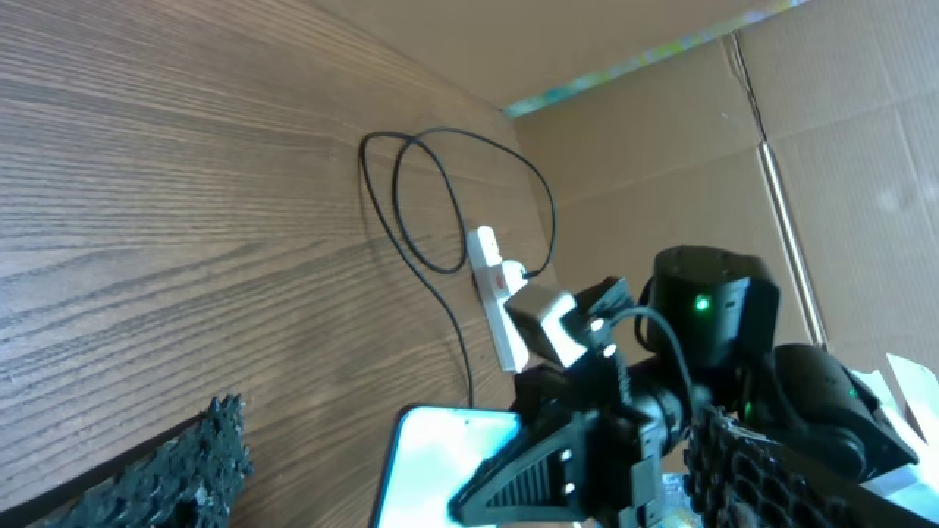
Q: How far forward is the phone, measured from the fingertips along where the gripper points? (Unit: inches) Digits only.
A: 4.1
Q: How far should the hand move laterally to line up with the phone? (Unit: inches) Digits only. Use signs: + is right.
A: -0.5
Q: In this camera frame, is the phone above or below where the gripper is pointing, i.e. should it move up or down?
A: down
